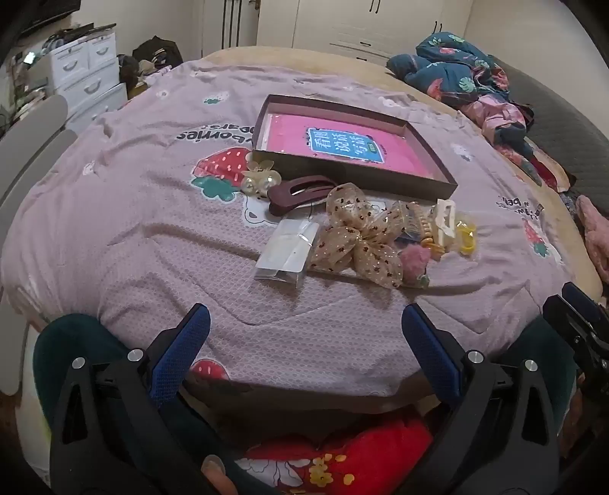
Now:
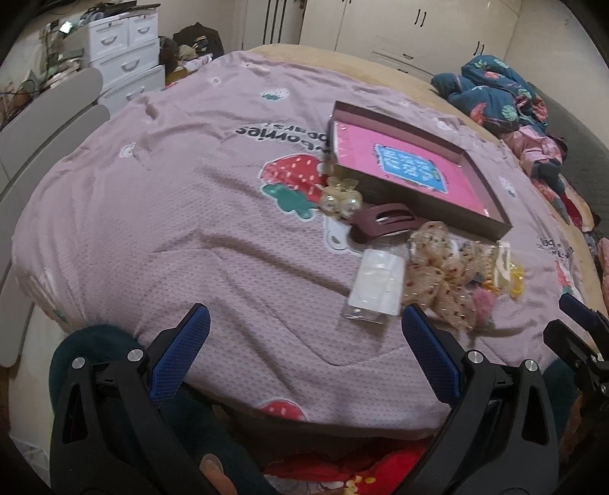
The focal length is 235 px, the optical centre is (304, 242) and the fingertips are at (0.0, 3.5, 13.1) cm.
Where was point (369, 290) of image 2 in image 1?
[276, 253]
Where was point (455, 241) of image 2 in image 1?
[383, 204]
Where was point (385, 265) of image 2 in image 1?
[296, 231]
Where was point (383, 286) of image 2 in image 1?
[290, 249]
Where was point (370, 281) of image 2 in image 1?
[279, 246]
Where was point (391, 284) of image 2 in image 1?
[300, 246]
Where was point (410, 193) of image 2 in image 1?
[337, 166]
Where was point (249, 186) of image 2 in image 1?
[181, 181]
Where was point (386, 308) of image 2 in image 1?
[290, 267]
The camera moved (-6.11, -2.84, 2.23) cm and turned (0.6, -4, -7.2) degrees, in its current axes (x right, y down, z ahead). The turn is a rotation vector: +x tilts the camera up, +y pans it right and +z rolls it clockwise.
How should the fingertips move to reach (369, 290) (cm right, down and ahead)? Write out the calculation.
Match in image 1: (276, 253)
Lens distortion: small
With the camera's turn undone = (276, 253) rotated by (-0.6, 4, 7.2) degrees = (291, 253)
Disparity in x = 291 − 369 = -78 px
Pixels from centre = 291 − 304 = -13 px
Depth = (focal length × move right − pixels from centre × move ahead) ÷ disparity = (235 × (-6.11) − (-13) × 2.23) ÷ (-78) = (-1435.85 − (-28.99)) ÷ (-78) = -1406.86 ÷ (-78) = 18.0 cm
Right of the camera ≈ 5.2 cm
Down from the camera ≈ 3.9 cm
Offset = (right, down, depth) − fingertips = (5.2, 3.9, 18.0) − (0.0, 3.5, 13.1) = (5.2, 0.4, 4.9) cm
Would closing now pinch that exact spot? no
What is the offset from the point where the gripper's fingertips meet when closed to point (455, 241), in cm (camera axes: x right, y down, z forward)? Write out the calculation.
Match in image 1: (383, 204)
Lens distortion: too large to triangulate
Estimated depth ≈ 23.5 cm
Right of the camera ≈ 17.9 cm
Down from the camera ≈ -0.1 cm
Offset = (right, down, depth) − fingertips = (17.9, -0.1, 23.5) − (0.0, 3.5, 13.1) = (17.9, -3.6, 10.4) cm
Would closing now pinch that exact spot? no
